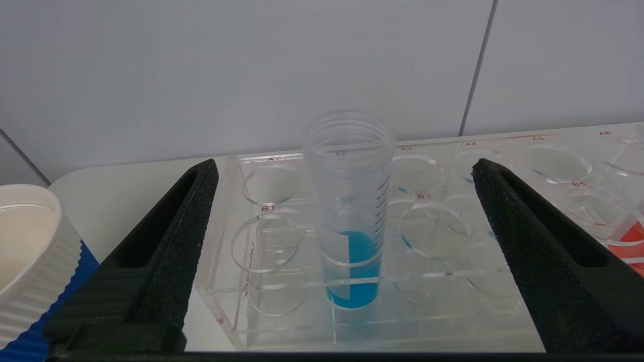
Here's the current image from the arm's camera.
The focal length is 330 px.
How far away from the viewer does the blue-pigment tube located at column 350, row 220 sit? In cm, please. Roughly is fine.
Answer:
12 cm
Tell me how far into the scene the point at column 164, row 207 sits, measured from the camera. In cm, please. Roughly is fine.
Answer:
9 cm
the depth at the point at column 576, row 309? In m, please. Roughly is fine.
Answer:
0.07 m
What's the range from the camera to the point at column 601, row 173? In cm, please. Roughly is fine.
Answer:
17 cm
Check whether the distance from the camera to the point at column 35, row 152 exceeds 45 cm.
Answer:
No
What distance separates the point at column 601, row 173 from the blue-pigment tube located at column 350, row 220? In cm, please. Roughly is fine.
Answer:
14 cm
